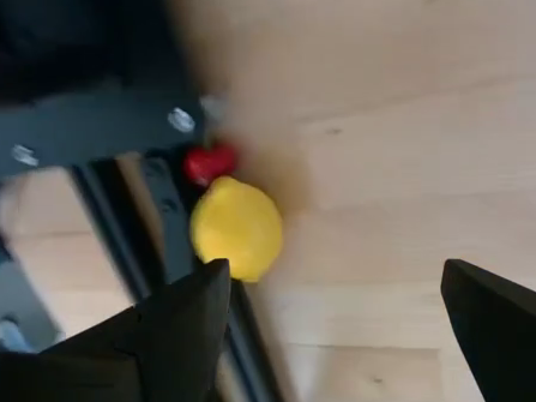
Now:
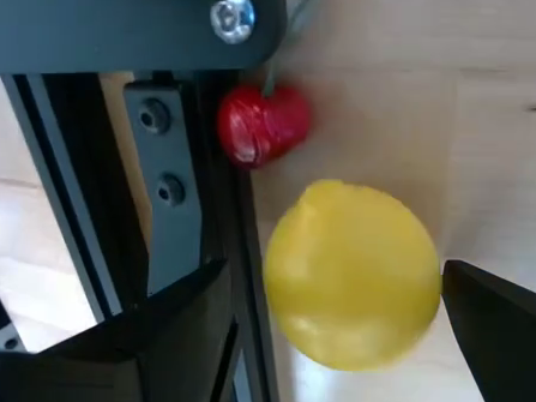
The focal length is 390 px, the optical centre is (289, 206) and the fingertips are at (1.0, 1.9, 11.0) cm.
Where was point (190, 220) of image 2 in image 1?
[180, 221]
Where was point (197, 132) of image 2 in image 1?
[175, 175]
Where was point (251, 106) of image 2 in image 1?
[200, 157]
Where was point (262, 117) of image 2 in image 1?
[206, 161]
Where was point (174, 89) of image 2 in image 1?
[159, 156]
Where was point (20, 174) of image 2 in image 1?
[74, 227]
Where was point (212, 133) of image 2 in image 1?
[183, 175]
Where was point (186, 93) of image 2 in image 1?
[167, 158]
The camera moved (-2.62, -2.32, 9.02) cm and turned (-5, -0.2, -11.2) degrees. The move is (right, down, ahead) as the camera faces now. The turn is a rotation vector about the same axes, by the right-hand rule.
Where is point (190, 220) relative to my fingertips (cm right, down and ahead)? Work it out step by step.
Same point in image 1: (180, 221)
Lens distortion: small
Without the rotation = (180, 221) rotated by (5, 0.2, 11.2) degrees = (184, 166)
Shift in y = 166 - 220 = -54 px
Pixels from centre = 166 - 206 = -40 px
Depth = (focal length × move down - pixels from centre × move ahead) / shift = (390 × (-2.32) - (-40) × 9.02) / (-54) = (-904.8 - (-360.8)) / (-54) = -544 / (-54) = 10.1 cm
Right of the camera = (x - centre x) × depth / focal length = (190 - 289) × 10.1 / 390 = -2.6 cm
Down from the camera = (y - centre y) × depth / focal length = (220 - 206) × 10.1 / 390 = 0.4 cm
Offset = (right, down, depth) - fingertips = (-2.6, 0.4, 10.1) - (1.0, 1.9, 11.0) = (-3.6, -1.5, -0.9) cm
Between the fingers? maybe
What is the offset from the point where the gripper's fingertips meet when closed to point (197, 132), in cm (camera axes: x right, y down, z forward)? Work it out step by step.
Same point in image 1: (175, 175)
Lens distortion: small, but the shift is too small to rely on once the turn is undone
Estimated depth ≈ 9.8 cm
Right of the camera = (x - centre x) × depth / focal length = (197 - 289) × 9.8 / 390 = -2.3 cm
Down from the camera = (y - centre y) × depth / focal length = (132 - 206) × 9.8 / 390 = -1.9 cm
Offset = (right, down, depth) - fingertips = (-2.3, -1.9, 9.8) - (1.0, 1.9, 11.0) = (-3.3, -3.8, -1.2) cm
Between the fingers? no
